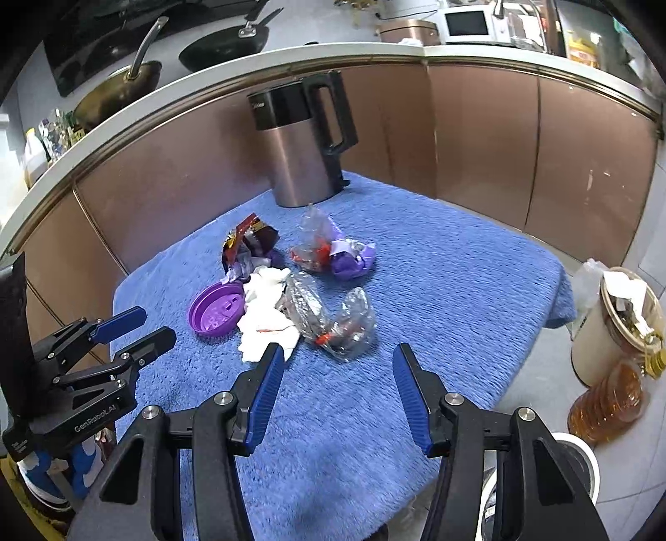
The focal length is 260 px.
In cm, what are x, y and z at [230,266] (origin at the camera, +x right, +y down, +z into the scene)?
(-13.5, -2.1, 30.3)

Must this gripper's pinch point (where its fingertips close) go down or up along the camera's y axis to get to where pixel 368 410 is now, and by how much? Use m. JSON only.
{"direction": "down", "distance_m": 0.061}

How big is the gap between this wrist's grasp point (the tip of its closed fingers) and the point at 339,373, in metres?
0.09

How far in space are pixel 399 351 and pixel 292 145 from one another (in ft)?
1.30

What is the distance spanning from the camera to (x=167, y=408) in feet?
0.68

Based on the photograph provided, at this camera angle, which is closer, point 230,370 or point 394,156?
point 230,370

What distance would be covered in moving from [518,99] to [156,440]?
998mm

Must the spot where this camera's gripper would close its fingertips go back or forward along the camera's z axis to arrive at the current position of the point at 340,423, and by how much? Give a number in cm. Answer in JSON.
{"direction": "forward", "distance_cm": 4.9}

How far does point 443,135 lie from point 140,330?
1.11 meters

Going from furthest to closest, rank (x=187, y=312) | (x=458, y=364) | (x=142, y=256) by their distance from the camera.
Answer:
(x=142, y=256), (x=187, y=312), (x=458, y=364)

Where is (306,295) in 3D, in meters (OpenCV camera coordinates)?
(-0.029, 0.011, 0.237)

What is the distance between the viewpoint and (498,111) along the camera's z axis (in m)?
0.59

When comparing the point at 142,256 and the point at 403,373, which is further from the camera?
the point at 142,256

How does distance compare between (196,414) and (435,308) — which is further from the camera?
(435,308)

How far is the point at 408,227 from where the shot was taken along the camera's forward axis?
345 mm

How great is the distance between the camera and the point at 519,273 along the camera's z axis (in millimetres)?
241

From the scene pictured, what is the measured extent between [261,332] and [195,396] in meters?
0.10

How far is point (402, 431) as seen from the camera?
0.532ft

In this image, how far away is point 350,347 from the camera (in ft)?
0.70

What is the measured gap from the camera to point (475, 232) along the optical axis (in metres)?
0.31

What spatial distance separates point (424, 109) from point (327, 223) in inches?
33.71

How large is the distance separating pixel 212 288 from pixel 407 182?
0.83 meters

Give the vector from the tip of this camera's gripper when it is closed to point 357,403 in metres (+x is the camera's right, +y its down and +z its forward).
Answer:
(0.014, 0.058, 0.058)

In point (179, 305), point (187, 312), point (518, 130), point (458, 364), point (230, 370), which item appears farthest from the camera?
point (518, 130)

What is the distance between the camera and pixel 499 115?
599 millimetres

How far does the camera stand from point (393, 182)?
2.804ft

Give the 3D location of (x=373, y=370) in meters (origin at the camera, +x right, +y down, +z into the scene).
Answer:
(0.029, 0.072, 0.206)
